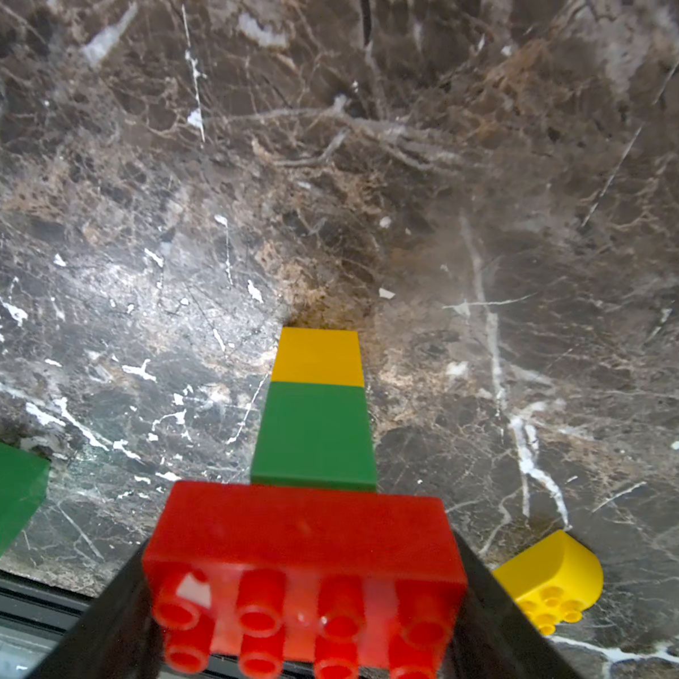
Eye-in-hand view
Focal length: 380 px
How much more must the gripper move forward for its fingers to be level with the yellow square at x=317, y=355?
6.2 centimetres.
